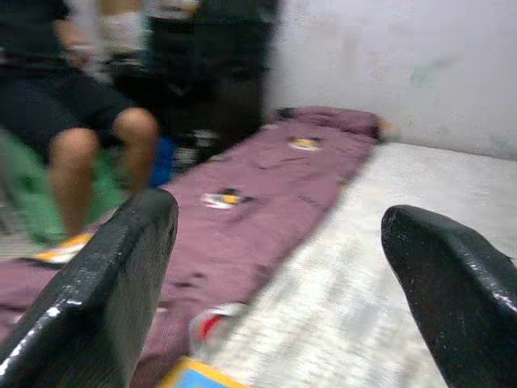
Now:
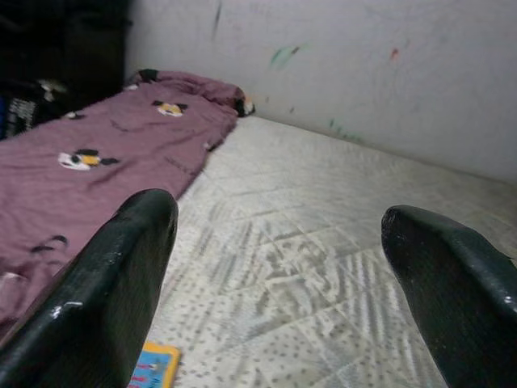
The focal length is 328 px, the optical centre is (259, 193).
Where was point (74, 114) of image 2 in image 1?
[218, 157]
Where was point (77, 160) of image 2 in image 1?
[220, 199]
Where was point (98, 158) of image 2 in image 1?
[237, 197]
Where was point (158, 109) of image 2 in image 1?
[294, 145]
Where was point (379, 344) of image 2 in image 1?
out of view
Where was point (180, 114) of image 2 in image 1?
[315, 148]
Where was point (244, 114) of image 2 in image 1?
[382, 141]
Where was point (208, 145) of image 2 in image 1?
[342, 177]
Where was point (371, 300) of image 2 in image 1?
out of view
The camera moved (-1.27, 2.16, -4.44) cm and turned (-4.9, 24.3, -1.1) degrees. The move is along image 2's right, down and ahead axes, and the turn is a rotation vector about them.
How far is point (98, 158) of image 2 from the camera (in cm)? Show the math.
Same point in image 1: (237, 197)
Lens distortion: small
Without the rotation = (237, 197) rotated by (4.9, -24.3, 1.1) degrees = (83, 165)
Parallax in x = 83 − 98 = -15 px
Pixels from centre = 83 − 259 = -176 px
Depth = (focal length × move right − pixels from centre × move ahead) ÷ parallax = (328 × (-1.27) − (-176) × (-4.44)) ÷ (-15) = (-416.56 − 781.44) ÷ (-15) = -1198 ÷ (-15) = 79.9 cm
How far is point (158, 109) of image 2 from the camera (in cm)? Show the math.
Same point in image 1: (294, 145)
Lens distortion: small
Without the rotation = (294, 145) rotated by (4.9, -24.3, 1.1) degrees = (152, 112)
Parallax in x = 152 − 158 = -6 px, too small to triangulate
Depth ≈ 115.8 cm
